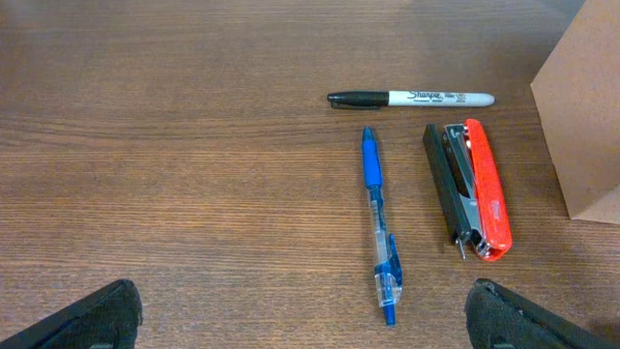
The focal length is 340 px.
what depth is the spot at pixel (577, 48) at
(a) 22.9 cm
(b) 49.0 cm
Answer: a
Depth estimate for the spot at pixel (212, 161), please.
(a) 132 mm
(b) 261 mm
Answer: b
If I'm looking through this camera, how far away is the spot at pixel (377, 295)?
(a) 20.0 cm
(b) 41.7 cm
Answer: a
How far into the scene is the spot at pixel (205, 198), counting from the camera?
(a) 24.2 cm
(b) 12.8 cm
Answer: a
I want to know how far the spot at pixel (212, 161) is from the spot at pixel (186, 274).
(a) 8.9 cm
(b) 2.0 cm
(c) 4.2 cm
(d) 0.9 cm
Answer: a
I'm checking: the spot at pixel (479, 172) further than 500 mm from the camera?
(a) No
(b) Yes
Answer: a
